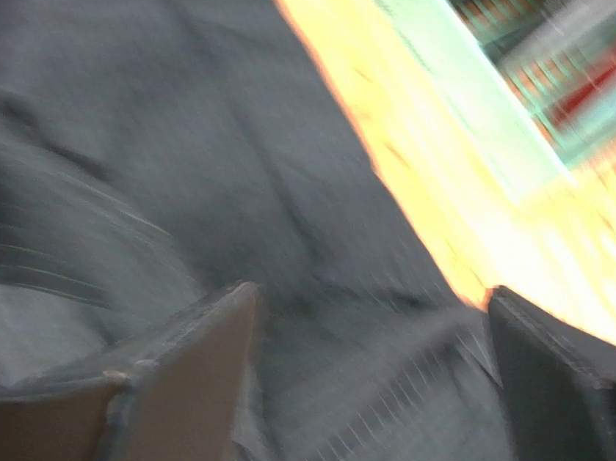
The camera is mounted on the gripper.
In this image, the depth of the striped cloth near column 373, row 418 is roughly forty-one centimetres.
